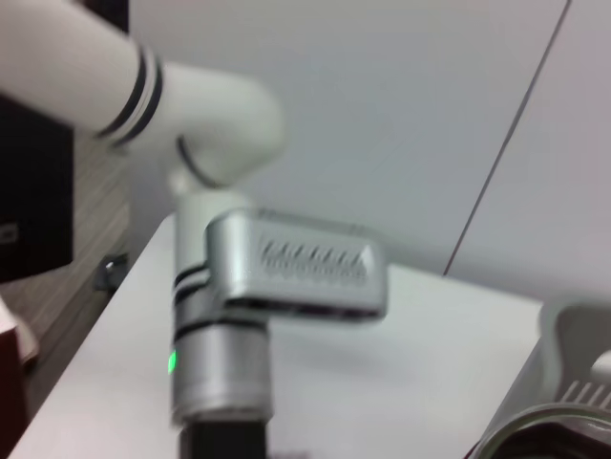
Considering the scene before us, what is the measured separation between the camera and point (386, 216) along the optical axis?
2.119ft

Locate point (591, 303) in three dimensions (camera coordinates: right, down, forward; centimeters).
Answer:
(17.0, 4.3, 35.6)

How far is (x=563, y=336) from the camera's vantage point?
375mm

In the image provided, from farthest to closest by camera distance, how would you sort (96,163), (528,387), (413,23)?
1. (96,163)
2. (413,23)
3. (528,387)

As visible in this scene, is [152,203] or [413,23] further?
[152,203]

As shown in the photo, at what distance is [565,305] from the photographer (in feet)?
1.136

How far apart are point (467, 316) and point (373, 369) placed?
13.5 centimetres

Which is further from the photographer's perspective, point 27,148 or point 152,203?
point 152,203

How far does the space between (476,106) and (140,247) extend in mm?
437

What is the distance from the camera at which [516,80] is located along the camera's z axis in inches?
20.88

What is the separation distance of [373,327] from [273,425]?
149 millimetres

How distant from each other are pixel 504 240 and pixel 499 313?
81 mm

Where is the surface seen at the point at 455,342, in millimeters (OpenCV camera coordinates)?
(141, 108, 570)

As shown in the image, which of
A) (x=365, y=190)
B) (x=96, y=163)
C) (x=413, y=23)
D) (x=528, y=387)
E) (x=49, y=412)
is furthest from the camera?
(x=96, y=163)

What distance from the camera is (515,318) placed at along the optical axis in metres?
0.614

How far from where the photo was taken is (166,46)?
572 mm

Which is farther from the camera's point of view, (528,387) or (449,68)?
(449,68)

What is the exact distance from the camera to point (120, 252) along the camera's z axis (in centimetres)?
162.0

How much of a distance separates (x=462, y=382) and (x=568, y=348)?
0.163 metres

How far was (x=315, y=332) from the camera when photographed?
0.546 m

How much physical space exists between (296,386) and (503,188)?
295 mm

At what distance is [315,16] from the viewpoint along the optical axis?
0.528 m

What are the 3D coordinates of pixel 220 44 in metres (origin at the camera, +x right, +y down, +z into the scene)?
(-0.089, -0.181, 0.560)
